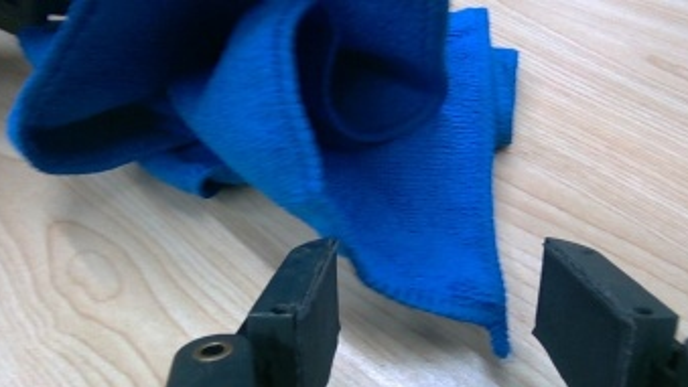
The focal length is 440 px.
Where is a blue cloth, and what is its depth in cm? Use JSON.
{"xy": [356, 108], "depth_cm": 15.4}
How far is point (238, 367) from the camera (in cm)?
6.1
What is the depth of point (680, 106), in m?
0.182
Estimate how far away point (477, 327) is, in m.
0.131
